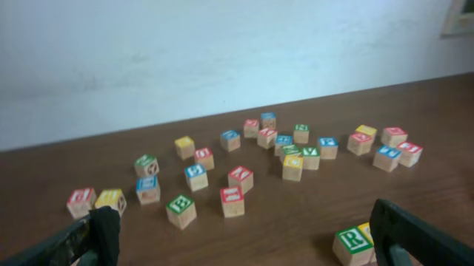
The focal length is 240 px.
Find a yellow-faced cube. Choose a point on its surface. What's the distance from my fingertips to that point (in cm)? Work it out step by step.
Where the fingertips would meet: pixel (235, 218), depth: about 9.5 cm
Yellow-faced cube: pixel (111, 199), depth: about 35.7 cm
Ahead = object depth - fingertip depth = 35.7 - 9.5 = 26.2 cm
Right of the fingertips: about -18.8 cm
Down from the fingertips: about 6.4 cm
Distance = sqrt(ahead^2 + right^2 + down^2) = sqrt(26.2^2 + (-18.8)^2 + 6.4^2) = 32.9 cm
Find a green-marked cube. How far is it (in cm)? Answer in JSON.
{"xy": [352, 246], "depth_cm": 27.1}
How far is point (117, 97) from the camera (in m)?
0.57
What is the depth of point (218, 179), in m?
0.43
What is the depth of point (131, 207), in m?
0.38
